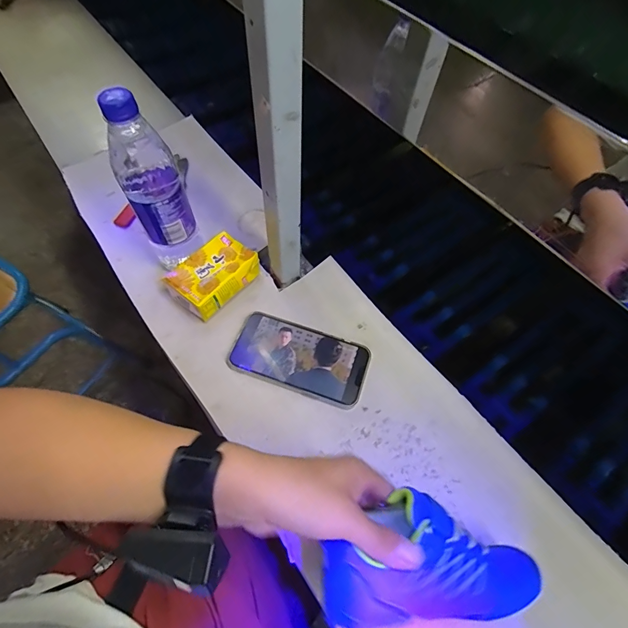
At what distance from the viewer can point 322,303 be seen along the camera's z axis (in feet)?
1.652

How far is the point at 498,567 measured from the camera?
0.992 ft

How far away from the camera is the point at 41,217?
1.506 metres

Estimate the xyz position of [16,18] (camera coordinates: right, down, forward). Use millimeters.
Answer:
(-718, -713, 912)

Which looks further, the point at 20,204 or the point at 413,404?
the point at 20,204

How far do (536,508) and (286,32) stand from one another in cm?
48.3

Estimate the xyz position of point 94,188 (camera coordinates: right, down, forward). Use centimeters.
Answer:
(-35.1, -20.0, 60.2)

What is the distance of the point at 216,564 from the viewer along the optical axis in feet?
0.826

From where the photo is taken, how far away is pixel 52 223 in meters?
1.503

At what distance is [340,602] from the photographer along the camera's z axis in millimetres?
275

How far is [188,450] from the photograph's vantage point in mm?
282

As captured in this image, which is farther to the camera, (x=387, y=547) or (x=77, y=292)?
(x=77, y=292)

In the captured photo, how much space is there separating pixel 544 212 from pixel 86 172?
2.787ft

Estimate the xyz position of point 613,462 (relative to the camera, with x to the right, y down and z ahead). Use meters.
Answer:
(0.380, 0.188, 0.478)

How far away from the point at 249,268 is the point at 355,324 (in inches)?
6.12

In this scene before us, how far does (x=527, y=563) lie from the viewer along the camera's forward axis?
326 millimetres

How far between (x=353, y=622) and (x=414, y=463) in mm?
173

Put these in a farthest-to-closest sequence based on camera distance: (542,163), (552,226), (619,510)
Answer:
(552,226) → (542,163) → (619,510)

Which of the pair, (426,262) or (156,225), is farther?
(426,262)

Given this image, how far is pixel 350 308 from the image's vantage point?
501mm

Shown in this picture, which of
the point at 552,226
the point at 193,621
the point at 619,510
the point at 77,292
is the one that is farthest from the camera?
the point at 77,292

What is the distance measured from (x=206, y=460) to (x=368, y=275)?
41.6cm

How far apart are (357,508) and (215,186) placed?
19.88 inches
